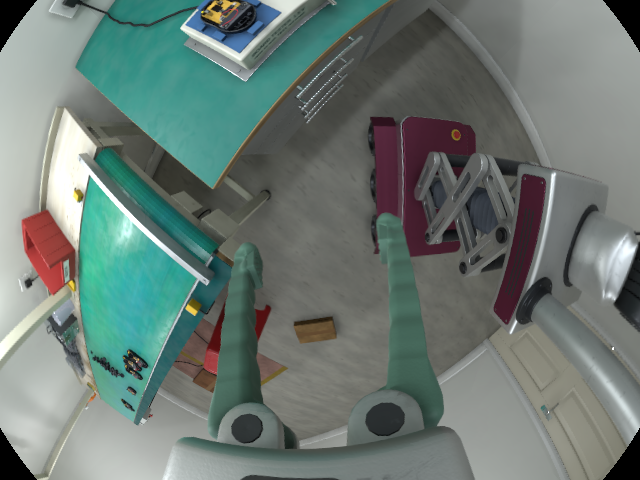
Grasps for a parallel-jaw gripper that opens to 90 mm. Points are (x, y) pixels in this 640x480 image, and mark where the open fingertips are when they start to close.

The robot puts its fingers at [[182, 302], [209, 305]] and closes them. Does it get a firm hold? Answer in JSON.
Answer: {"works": true}

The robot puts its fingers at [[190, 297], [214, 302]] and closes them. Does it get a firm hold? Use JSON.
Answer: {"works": false, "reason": "slips"}

